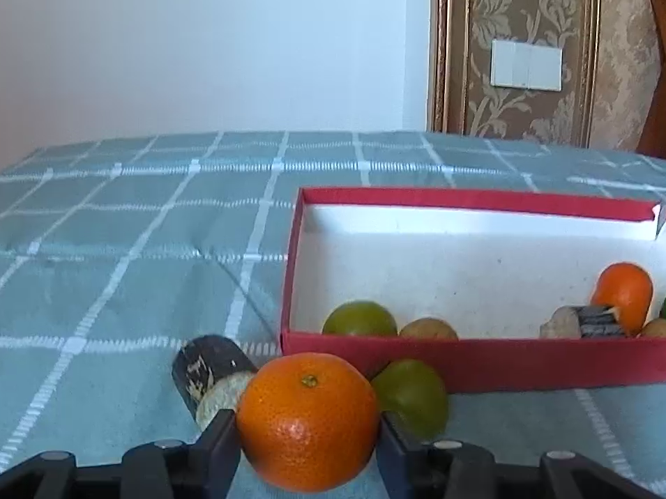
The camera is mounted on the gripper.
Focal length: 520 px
- the orange near x=307, y=415 grasp width: 3.7cm
- range the green fruit near x=411, y=389 to the red box near x=485, y=260: 17.3cm
- greater camera distance (the green fruit near x=411, y=389, the orange near x=307, y=415): the green fruit
